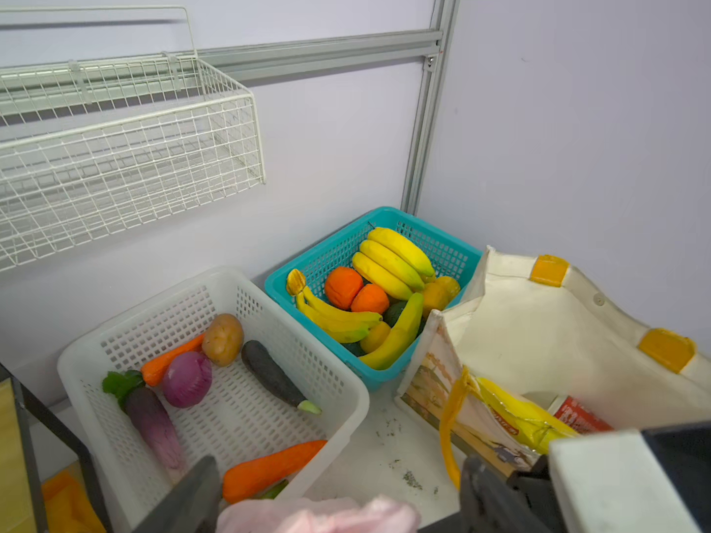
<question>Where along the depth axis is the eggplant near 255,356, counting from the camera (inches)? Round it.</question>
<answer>Depth: 20 inches.</answer>
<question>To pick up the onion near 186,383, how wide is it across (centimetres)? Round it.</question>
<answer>Looks like 6 centimetres.</answer>
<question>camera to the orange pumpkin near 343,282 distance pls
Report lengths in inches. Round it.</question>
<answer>Roughly 24 inches from the viewpoint.</answer>
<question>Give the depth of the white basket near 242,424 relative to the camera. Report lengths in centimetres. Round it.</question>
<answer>It's roughly 48 centimetres from the lens.</answer>
